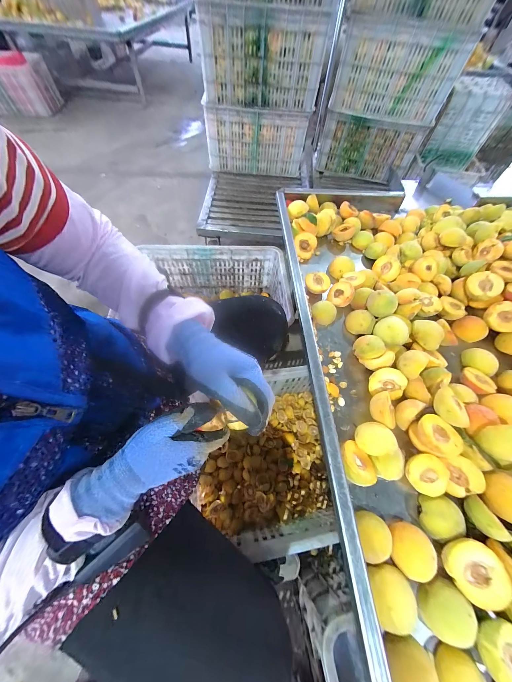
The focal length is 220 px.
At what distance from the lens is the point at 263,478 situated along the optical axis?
553 mm

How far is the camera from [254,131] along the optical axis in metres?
1.071

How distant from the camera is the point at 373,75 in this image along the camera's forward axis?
37.34 inches

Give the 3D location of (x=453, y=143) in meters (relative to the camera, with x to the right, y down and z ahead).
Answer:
(1.022, -1.024, 1.160)

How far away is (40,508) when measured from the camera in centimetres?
22.6

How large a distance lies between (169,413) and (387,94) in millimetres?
1567

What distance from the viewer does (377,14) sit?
34.11 inches

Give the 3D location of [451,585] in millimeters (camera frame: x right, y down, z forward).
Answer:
(248, 311, 284)

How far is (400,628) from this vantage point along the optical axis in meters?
0.260

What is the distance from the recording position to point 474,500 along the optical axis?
319mm

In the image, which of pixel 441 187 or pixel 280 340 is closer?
pixel 280 340

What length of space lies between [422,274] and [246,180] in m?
1.118

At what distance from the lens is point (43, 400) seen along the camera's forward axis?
163mm

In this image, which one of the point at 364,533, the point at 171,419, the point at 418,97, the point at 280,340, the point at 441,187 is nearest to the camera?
the point at 171,419

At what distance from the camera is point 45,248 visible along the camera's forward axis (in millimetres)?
225

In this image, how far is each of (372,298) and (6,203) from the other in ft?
1.729

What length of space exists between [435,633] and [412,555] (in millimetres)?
78

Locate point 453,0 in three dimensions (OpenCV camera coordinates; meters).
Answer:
(0.700, -1.211, 0.795)

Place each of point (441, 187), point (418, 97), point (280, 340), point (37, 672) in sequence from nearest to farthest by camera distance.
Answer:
point (280, 340) < point (37, 672) < point (441, 187) < point (418, 97)

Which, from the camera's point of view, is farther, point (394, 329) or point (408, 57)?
point (408, 57)

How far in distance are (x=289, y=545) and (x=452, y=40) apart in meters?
1.733

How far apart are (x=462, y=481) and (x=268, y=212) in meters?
1.164

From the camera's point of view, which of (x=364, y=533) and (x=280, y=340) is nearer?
(x=364, y=533)
